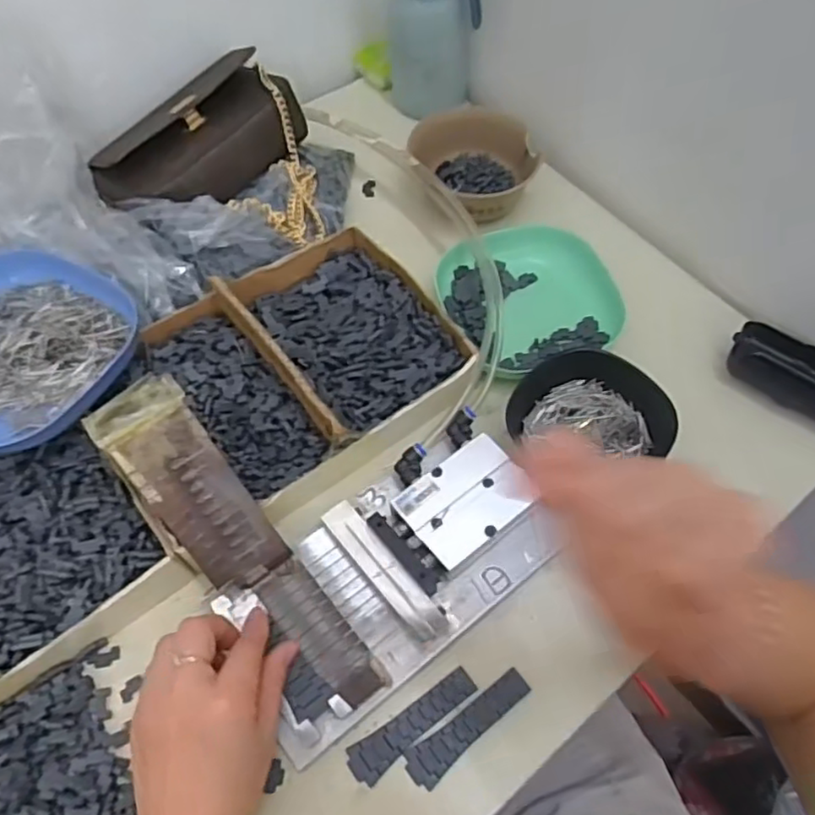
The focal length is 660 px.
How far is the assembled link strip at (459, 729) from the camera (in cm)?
40.1
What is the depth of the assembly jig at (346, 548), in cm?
41.0
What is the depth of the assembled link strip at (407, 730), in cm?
40.2
